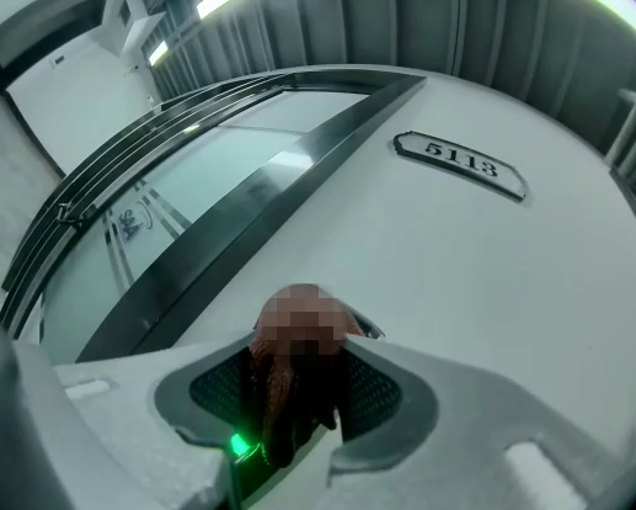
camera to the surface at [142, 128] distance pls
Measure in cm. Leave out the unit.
89

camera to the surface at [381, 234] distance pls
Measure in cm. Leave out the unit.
21

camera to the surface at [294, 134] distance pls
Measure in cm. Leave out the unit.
51

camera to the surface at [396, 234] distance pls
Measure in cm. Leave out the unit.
21

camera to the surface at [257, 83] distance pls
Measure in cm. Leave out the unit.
92

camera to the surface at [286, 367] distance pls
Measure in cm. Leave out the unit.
8

